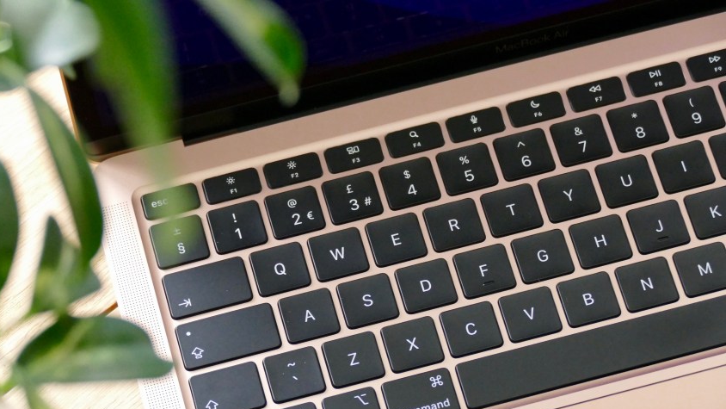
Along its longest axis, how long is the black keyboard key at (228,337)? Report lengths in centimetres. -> 3.3 centimeters.
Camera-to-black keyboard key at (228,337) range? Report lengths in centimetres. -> 36.8 centimeters.
